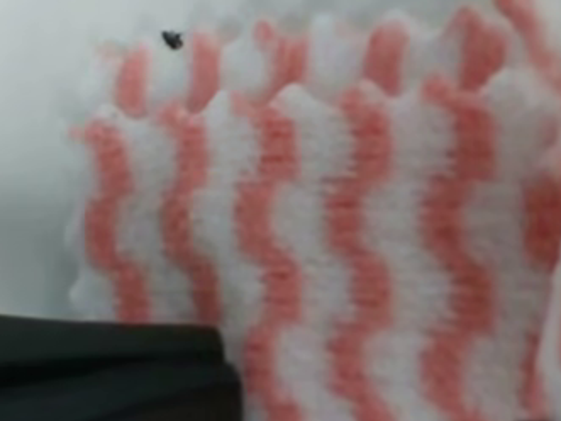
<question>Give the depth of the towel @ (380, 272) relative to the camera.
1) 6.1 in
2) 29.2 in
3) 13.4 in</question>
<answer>1</answer>
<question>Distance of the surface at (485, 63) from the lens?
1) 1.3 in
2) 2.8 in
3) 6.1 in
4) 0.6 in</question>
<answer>3</answer>
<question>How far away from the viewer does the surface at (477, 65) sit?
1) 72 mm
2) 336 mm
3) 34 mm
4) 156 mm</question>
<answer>4</answer>
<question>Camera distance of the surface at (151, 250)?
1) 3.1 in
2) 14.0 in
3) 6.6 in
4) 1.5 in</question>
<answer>3</answer>
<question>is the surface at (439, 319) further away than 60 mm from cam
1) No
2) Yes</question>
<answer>2</answer>
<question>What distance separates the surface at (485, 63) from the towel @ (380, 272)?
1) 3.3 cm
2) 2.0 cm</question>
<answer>1</answer>
